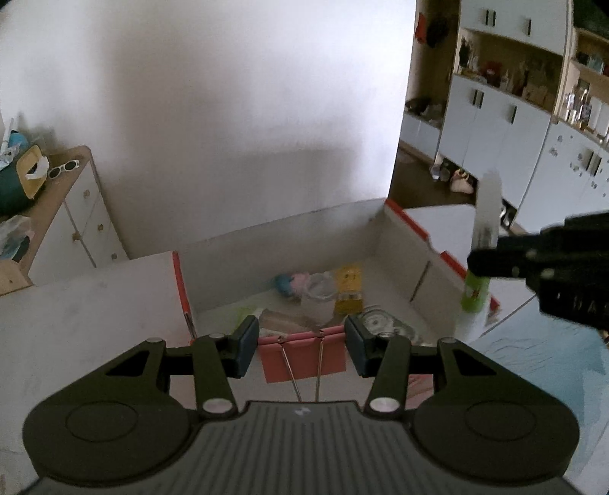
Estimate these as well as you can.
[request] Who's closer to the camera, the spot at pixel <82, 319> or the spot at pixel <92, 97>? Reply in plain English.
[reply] That's the spot at pixel <82, 319>.
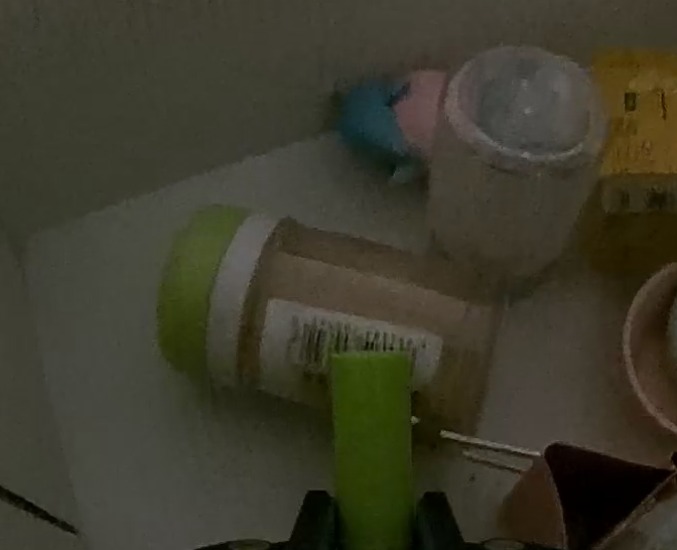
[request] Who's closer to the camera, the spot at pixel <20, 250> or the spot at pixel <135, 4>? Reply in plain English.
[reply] That's the spot at pixel <135, 4>.
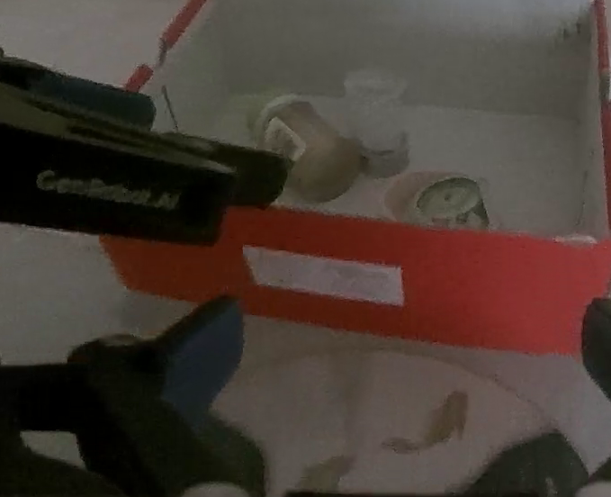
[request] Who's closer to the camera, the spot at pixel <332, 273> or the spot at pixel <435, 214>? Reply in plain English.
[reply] That's the spot at pixel <332, 273>.
